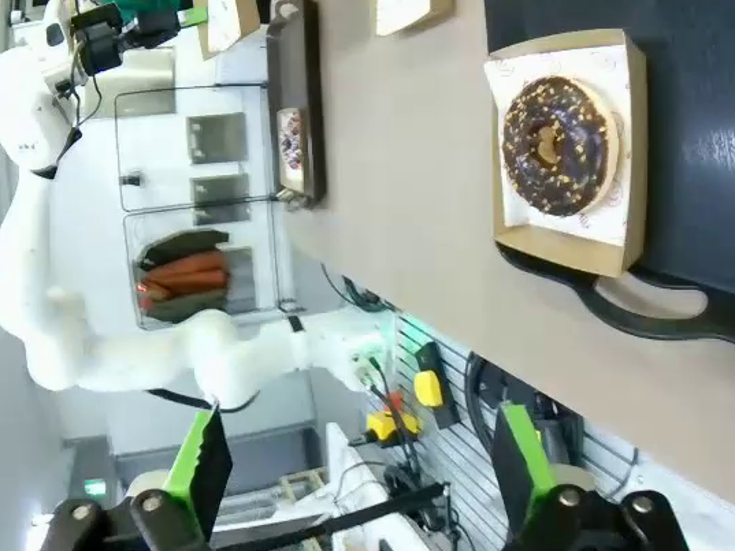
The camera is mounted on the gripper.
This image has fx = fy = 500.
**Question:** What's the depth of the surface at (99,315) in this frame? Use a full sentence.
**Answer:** The surface at (99,315) sits 4.04 metres from the camera.

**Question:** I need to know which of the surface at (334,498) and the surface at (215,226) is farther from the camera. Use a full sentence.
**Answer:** Looking at the surface at (334,498) and the surface at (215,226), the one further back is the surface at (215,226).

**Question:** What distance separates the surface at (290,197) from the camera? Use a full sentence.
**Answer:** The range from the camera to the surface at (290,197) is 1.02 metres.

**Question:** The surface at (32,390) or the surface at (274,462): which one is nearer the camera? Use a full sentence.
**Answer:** Looking at the surface at (32,390) and the surface at (274,462), the camera sits closer to the surface at (32,390).

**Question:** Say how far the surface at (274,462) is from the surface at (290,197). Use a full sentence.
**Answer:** The distance of the surface at (274,462) from the surface at (290,197) is about 4.40 metres.

